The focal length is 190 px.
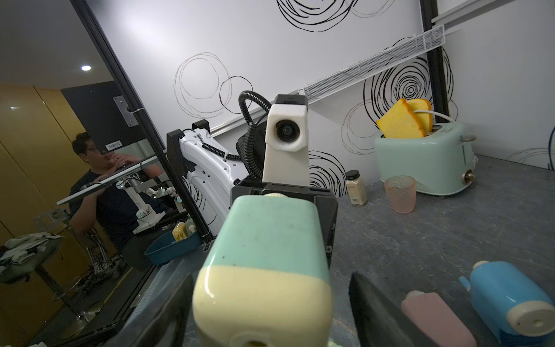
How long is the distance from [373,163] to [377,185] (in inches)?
4.57

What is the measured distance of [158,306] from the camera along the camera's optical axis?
0.235ft

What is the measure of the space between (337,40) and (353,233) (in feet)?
1.94

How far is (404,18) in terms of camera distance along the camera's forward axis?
0.65 meters

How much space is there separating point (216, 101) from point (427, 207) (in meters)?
0.72

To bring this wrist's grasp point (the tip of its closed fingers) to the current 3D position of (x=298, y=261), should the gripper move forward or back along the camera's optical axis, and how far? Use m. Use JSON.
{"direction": "back", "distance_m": 0.019}

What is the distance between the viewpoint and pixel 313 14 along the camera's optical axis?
0.64 metres

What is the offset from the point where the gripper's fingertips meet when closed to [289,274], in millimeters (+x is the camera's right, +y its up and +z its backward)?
(6, 16, 24)

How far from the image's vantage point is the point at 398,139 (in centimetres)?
57.2

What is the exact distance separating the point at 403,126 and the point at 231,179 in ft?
1.74

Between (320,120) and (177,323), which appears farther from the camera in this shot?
(320,120)

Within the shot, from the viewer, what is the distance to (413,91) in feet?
2.35

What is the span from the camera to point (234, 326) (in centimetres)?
6.5

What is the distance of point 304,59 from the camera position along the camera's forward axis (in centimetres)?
67.1

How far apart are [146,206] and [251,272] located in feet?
4.77

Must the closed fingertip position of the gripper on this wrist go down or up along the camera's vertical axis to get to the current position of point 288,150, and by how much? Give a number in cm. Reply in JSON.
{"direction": "up", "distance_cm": 6.9}

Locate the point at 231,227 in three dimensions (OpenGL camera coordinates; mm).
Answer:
(-19, -24, -92)

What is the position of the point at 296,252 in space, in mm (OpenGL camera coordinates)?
(10, -31, -79)

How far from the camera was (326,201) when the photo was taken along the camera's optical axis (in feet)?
0.56

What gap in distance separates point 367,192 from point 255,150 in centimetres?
57.5

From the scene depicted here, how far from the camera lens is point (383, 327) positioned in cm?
7.2

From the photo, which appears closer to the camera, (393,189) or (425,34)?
(393,189)

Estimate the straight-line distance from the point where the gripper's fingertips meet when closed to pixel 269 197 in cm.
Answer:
4.2

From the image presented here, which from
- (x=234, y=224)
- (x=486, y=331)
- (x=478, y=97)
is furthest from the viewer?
(x=478, y=97)

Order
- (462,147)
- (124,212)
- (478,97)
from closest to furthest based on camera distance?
(462,147)
(478,97)
(124,212)

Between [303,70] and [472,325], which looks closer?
[472,325]

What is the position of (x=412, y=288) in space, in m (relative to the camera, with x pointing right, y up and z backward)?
(0.268, -0.205, -0.368)
